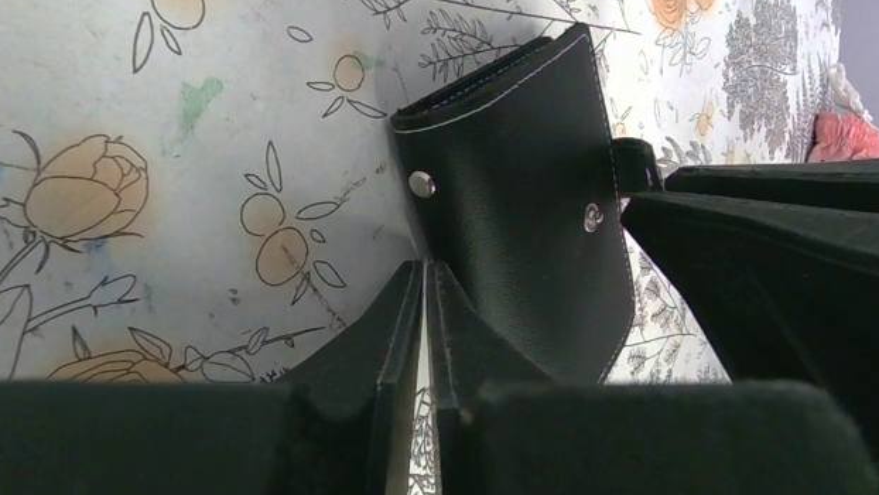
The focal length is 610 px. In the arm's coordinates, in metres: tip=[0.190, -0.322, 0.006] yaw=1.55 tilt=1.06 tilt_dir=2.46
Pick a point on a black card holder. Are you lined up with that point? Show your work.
Black card holder: at (502, 140)
Where the gripper would land if lowered straight down: (409, 270)
Offset right in the image ~ 0.012 m
Offset up in the image ~ 0.032 m
Image right, in the arm's axes = (cos(yaw), sin(yaw)) = (cos(1.55), sin(1.55)) = (0.021, 1.000)
Image up, in the arm's axes = (-sin(yaw), cos(yaw)) = (-1.000, 0.021)
Move = offset right * image right + offset up * image up = 0.012 * (0.021, 1.000) + 0.032 * (-1.000, 0.021) = (-0.032, 0.013) m
New position = tip + move = (0.190, -0.322) + (-0.032, 0.013) = (0.158, -0.309) m
Length of the move = sqrt((-0.032)**2 + 0.013**2) = 0.035 m
Lined up (within 0.02 m)? 0.035 >= 0.02, so no
